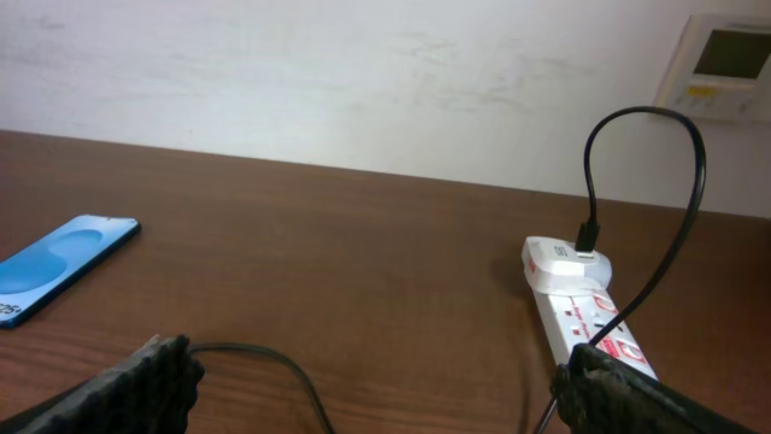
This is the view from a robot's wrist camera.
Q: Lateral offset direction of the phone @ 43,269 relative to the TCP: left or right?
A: left
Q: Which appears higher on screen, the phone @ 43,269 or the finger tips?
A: the phone @ 43,269
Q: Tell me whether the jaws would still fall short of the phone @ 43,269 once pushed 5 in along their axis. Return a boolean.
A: true
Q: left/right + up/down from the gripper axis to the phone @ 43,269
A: 12.1 in to the left, then 4.7 in down
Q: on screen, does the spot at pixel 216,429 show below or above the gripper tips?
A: below
